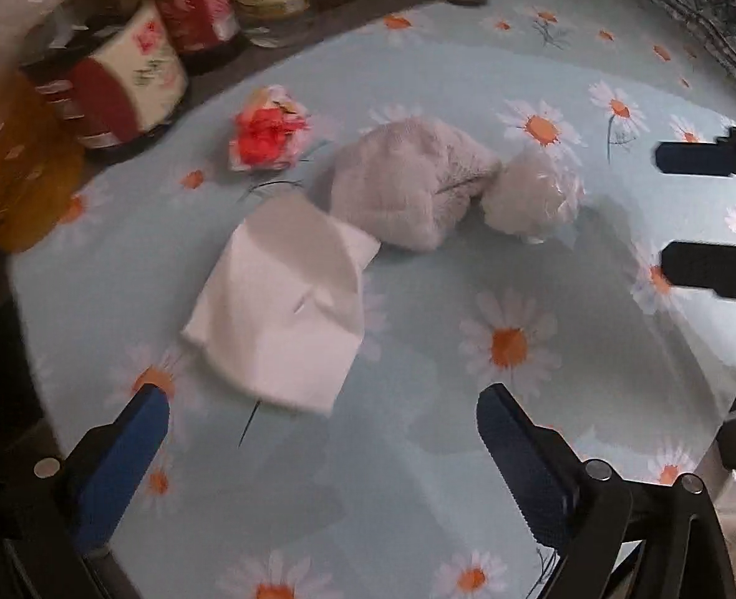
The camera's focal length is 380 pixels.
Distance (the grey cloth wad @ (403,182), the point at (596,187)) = 0.158 m
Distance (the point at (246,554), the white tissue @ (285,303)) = 0.135 m
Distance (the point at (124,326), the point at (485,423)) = 0.200 m
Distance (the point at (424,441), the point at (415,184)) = 0.124 m
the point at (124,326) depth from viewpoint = 0.195 m
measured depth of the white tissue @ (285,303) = 0.163 m
